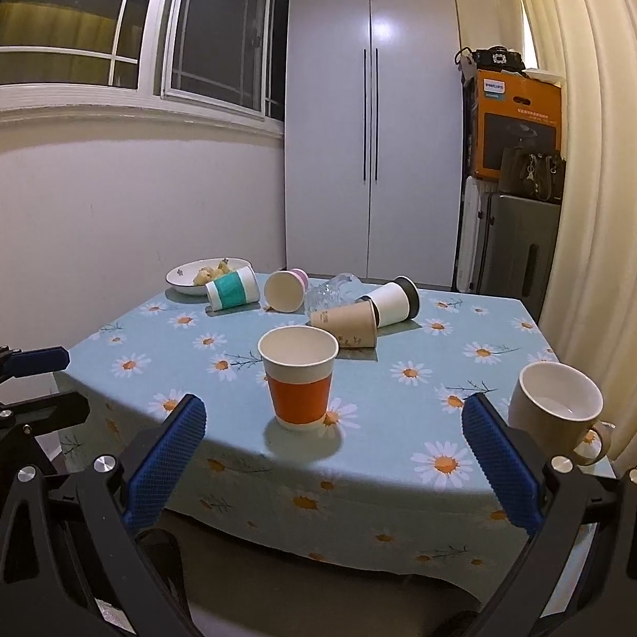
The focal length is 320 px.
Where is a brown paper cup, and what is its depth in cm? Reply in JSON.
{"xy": [351, 324], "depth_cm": 43.2}
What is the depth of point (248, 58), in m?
1.227
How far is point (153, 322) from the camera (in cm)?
53.3
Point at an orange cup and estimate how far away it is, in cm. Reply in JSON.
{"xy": [299, 355], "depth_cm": 31.9}
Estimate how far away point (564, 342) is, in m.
1.074
